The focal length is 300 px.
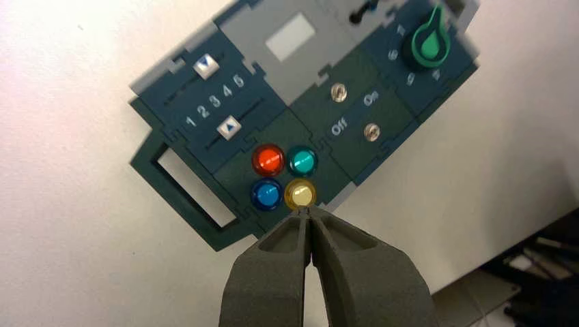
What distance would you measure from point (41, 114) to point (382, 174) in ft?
1.390

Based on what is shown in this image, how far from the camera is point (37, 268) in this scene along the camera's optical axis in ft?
1.105

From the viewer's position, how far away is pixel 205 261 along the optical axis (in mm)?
368

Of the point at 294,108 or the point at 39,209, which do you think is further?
the point at 39,209

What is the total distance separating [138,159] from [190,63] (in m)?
0.102

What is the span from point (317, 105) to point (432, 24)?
0.469ft

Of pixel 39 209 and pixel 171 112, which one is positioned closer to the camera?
pixel 171 112

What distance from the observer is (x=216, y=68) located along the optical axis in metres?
0.277

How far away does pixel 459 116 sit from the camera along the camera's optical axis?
0.425 meters

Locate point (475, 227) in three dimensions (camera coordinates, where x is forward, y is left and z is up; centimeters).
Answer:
(43.5, -27.7, -9.4)

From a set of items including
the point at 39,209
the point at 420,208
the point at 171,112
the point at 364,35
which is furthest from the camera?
the point at 420,208

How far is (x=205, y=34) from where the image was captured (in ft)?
0.917

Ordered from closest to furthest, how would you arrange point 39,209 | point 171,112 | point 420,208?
point 171,112
point 39,209
point 420,208

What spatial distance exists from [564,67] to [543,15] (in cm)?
8.7

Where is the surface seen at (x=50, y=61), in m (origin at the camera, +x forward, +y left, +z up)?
(0.335, 0.273, 0.118)

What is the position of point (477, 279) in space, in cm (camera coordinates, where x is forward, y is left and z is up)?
(58.1, -37.4, -22.9)

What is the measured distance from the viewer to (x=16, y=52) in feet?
1.080

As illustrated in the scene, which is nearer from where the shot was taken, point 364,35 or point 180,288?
point 364,35

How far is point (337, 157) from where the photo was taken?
30.4cm

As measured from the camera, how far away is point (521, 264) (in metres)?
0.543

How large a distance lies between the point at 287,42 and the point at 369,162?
5.84 inches

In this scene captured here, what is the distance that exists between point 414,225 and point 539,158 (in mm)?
232

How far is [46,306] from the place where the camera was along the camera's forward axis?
0.339 meters
